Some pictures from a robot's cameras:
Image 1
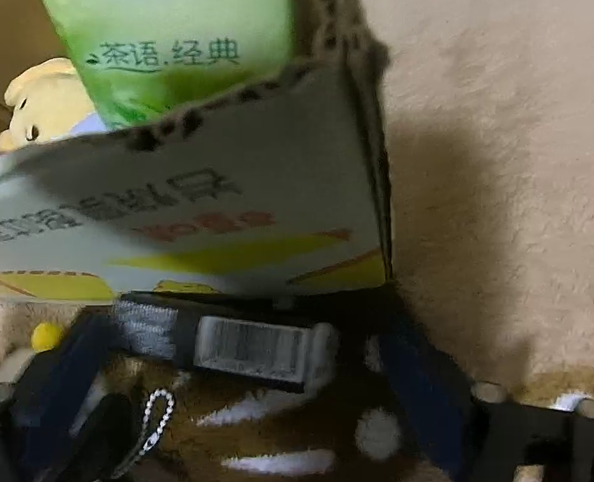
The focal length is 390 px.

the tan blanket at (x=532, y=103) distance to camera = 13.7 centimetres
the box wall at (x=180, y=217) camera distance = 5.9 centimetres
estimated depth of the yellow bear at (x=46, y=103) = 14.4 centimetres
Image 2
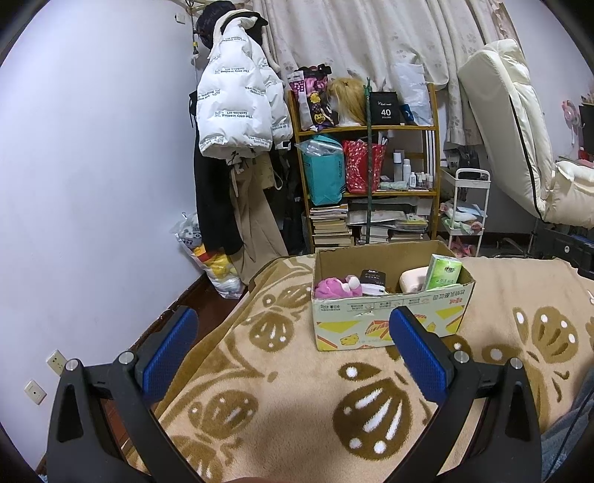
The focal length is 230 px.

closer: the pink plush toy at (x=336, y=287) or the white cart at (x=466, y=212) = the pink plush toy
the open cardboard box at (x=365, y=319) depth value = 28.9 centimetres
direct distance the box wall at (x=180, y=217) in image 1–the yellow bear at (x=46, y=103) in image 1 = 14.0 centimetres
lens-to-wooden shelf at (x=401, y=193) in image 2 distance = 100.2 centimetres
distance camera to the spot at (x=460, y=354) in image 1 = 12.5 centimetres
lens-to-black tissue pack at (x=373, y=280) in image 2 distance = 36.5 centimetres
